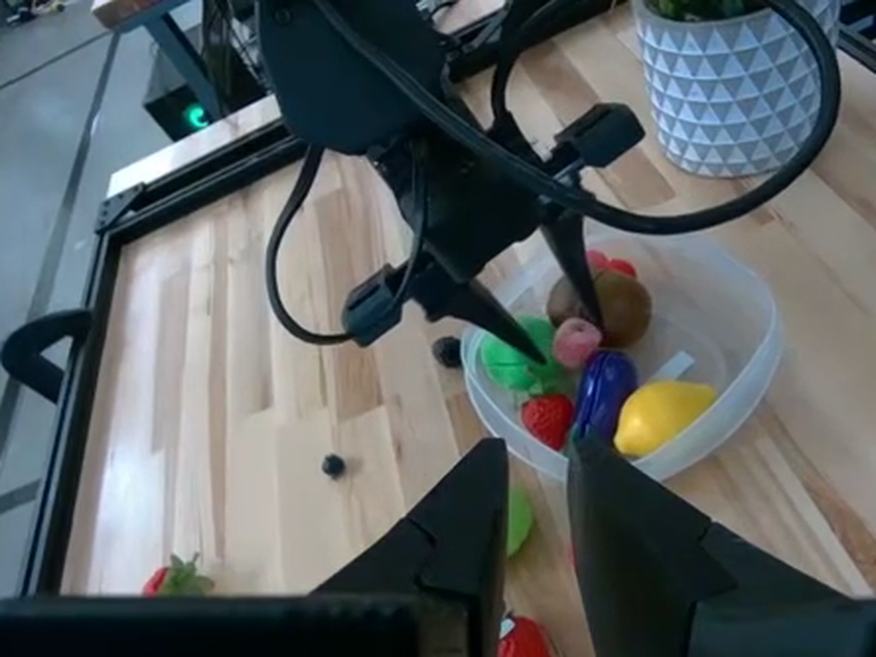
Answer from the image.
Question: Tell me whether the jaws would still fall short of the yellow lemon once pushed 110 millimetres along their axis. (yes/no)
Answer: Yes.

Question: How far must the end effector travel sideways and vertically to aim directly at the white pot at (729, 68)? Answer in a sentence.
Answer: Move 142 millimetres right and 93 millimetres up to align with the white pot.

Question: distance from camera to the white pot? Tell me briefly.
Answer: Maybe 407 millimetres.

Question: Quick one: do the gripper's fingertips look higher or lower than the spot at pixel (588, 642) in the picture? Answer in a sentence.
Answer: The gripper's fingertips are higher in the picture.

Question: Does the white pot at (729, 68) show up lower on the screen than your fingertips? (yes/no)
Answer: No.

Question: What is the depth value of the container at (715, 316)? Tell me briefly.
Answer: About 415 millimetres.

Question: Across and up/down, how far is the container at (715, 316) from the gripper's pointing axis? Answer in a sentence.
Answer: The sideways and vertical offset from the gripper's axis to the container at (715, 316) is 135 millimetres right and 59 millimetres down.

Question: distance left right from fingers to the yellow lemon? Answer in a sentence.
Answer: I'd say 81 millimetres right.

